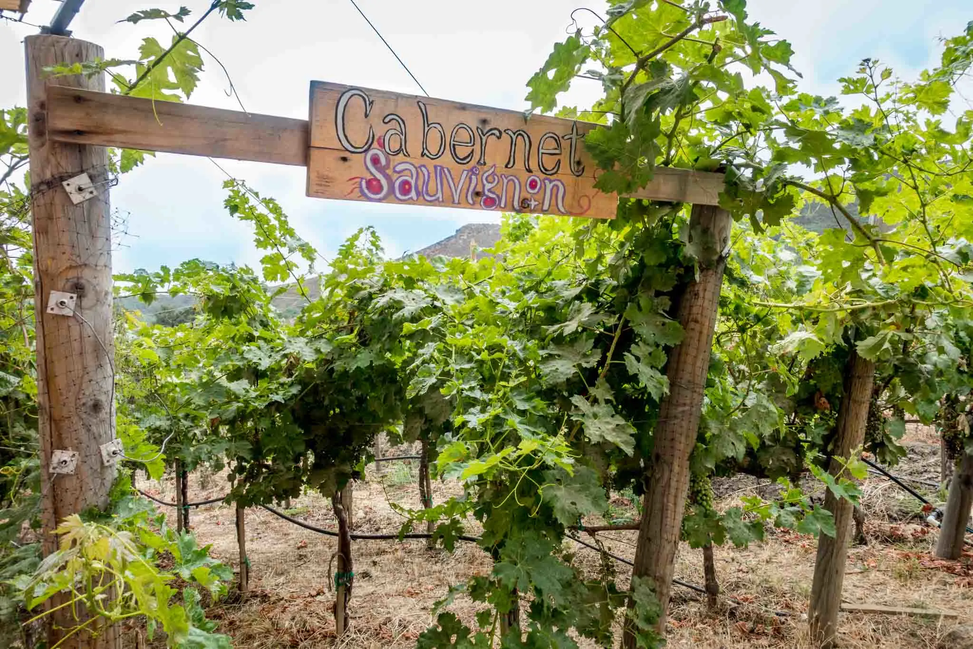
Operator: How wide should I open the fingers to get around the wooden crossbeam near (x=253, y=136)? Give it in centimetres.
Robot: Measured across, the wooden crossbeam near (x=253, y=136) comes to 12cm.
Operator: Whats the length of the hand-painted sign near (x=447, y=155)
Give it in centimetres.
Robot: The physical length of the hand-painted sign near (x=447, y=155) comes to roughly 91cm.
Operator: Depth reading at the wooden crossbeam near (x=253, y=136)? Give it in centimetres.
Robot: The camera sees the wooden crossbeam near (x=253, y=136) at a depth of 188cm.
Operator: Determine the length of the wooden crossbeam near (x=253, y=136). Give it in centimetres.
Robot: A ruler laid along the wooden crossbeam near (x=253, y=136) would read about 177cm.
